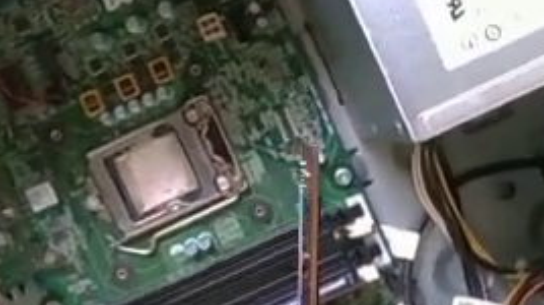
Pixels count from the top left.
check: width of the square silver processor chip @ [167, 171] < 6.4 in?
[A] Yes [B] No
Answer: A
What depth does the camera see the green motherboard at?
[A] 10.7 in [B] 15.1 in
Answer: B
